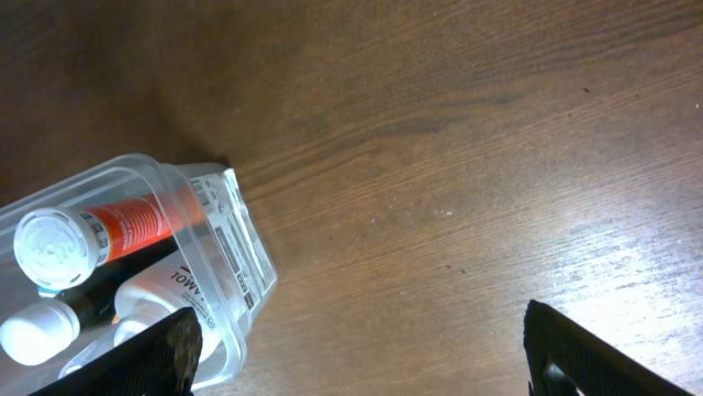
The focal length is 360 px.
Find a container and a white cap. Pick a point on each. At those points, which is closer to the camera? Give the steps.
Container: at (221, 246), depth ≈ 21.0 cm
White cap: at (40, 330), depth ≈ 18.6 cm
Comparison: 18.6 < 21.0
Closer: white cap
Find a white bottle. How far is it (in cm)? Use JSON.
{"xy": [162, 290], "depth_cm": 19.4}
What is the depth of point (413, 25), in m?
0.241
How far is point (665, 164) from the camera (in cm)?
23.4
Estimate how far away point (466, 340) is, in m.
0.275
